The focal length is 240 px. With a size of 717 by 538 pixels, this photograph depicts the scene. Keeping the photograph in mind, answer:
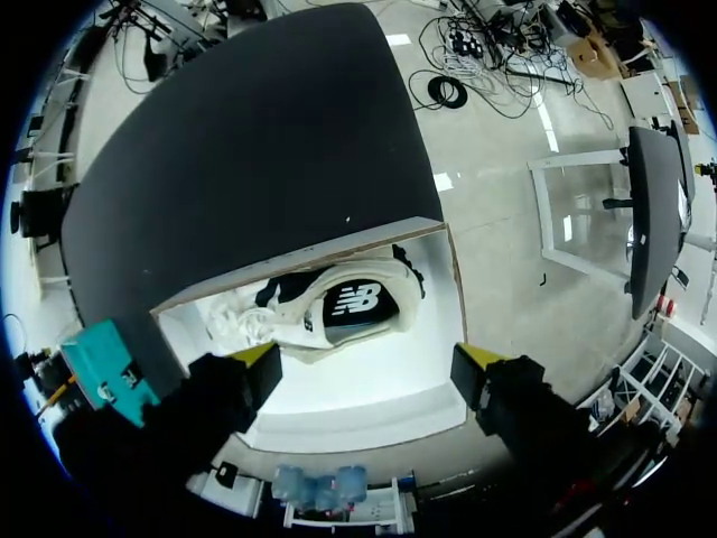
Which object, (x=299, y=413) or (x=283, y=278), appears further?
(x=299, y=413)

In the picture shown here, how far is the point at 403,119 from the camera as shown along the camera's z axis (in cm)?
26.3

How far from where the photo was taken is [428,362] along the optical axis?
0.346 metres

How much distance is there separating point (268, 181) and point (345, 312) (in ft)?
0.640

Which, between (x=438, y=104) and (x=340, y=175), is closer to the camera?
(x=340, y=175)

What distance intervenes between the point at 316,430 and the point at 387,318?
271 millimetres

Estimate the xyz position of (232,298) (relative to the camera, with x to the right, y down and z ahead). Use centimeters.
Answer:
(-14.2, 3.7, 22.7)

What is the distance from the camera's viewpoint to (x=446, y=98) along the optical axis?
903mm

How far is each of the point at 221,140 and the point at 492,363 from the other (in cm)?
38.3

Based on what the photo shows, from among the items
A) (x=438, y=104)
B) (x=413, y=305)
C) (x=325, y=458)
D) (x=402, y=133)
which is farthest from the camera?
(x=325, y=458)

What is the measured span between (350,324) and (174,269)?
317 mm

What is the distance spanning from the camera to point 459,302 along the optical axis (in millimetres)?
209

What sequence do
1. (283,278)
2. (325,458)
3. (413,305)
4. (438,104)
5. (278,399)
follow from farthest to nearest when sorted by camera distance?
(325,458)
(438,104)
(278,399)
(283,278)
(413,305)

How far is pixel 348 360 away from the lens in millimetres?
341

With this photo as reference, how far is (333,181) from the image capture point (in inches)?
11.11

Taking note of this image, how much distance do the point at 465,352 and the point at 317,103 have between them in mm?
318

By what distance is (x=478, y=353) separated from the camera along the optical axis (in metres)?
0.090

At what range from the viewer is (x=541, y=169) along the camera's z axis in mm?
924

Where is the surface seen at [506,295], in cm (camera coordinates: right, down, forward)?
(82.6, 17.9, 117.3)

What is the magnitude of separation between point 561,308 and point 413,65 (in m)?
1.799

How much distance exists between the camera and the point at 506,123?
94.0 cm

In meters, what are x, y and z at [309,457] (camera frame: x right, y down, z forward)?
(-0.475, 1.714, 1.526)

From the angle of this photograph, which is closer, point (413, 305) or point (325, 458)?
point (413, 305)
